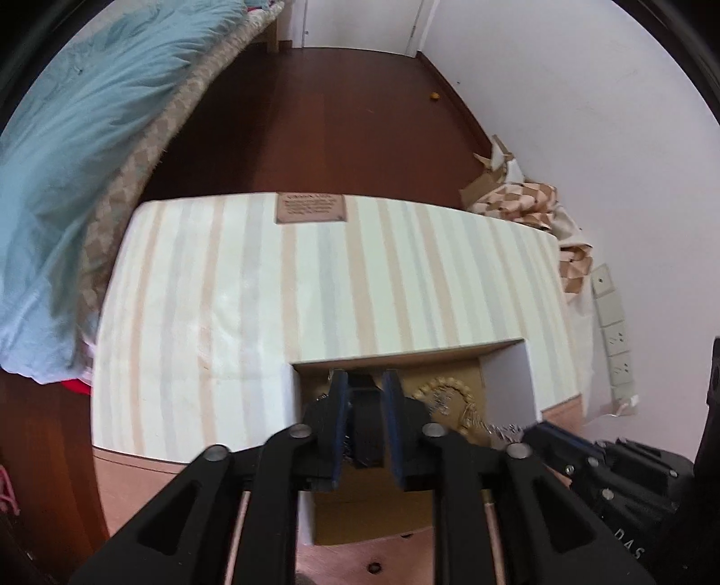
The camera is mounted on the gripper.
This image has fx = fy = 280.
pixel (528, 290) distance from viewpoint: 29.3cm.
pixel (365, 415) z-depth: 17.1cm.
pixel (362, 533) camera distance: 13.2cm.
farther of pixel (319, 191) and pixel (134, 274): Pixel (319, 191).
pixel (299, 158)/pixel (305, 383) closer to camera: Pixel (305, 383).
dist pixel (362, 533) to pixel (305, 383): 12.7cm.
